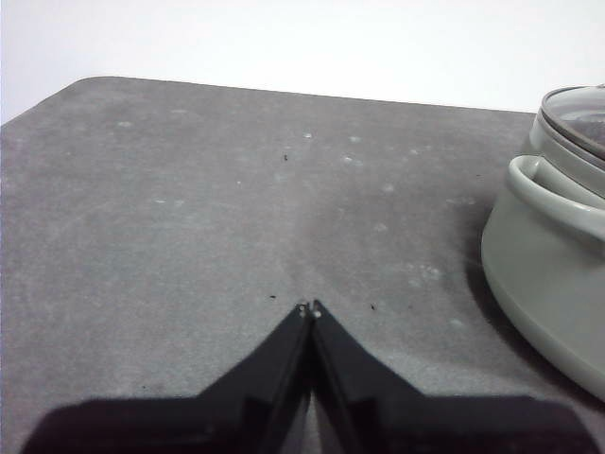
What distance is the steamer @ 548,273 from the camera at? In cm, please. Tell me briefly.
About 24.7 centimetres.

Estimate the distance between the camera and point 383,224. In cm, please. Tell me briefly.
Close to 41.0 centimetres.

In the actual world, point 556,298 is how far from the steamer @ 548,273? In cm, please. Tell me briefly.
Around 1.4 centimetres.

Judging by depth only, is point 240,278 nearer to the viewer than point 196,371?
No.

